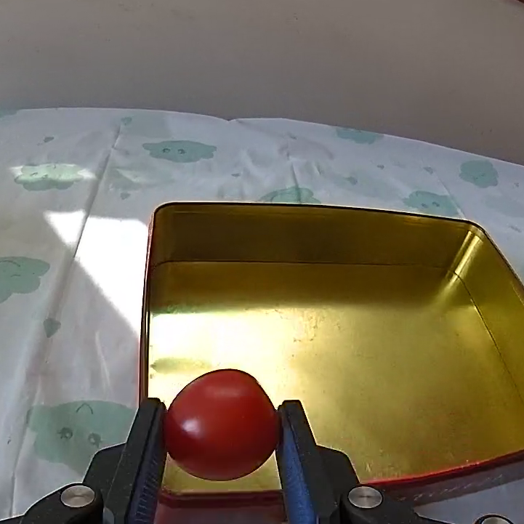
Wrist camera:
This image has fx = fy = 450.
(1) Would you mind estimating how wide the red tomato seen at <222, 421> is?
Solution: Something like 29 mm.
